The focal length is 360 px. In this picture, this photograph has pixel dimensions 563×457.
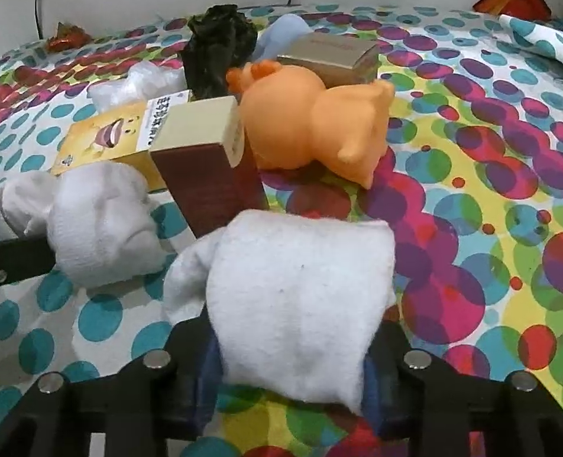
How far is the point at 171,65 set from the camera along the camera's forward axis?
28.9cm

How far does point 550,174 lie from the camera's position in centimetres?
15.8

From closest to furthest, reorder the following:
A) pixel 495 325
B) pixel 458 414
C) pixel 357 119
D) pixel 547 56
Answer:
pixel 458 414
pixel 495 325
pixel 357 119
pixel 547 56

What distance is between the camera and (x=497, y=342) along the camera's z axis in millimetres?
116

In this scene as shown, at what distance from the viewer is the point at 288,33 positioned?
8.11 inches

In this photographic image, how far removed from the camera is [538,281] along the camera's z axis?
4.98 inches

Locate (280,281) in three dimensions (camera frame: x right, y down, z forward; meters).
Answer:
(0.000, 0.013, 0.092)

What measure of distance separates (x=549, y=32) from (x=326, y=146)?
233 mm

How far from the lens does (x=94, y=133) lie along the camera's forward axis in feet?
0.616

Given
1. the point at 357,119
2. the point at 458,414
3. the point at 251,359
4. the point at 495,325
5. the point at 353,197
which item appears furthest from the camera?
the point at 353,197

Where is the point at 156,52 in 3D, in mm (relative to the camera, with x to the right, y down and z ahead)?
(-127, -174, 319)

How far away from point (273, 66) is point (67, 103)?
24.1 centimetres

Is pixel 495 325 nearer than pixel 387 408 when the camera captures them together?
No

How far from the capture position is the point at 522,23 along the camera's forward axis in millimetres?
217

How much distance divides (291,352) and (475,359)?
2.94 inches

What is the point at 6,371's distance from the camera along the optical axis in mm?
133

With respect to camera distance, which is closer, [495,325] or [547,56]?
[495,325]

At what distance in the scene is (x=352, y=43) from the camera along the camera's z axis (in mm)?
183

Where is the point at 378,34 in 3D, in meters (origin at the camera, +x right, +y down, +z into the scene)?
(0.085, -0.167, 0.276)

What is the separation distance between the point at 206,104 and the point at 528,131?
0.619 feet

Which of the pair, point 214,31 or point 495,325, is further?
point 214,31

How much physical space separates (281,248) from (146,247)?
7.0cm

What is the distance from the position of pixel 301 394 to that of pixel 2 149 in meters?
0.334
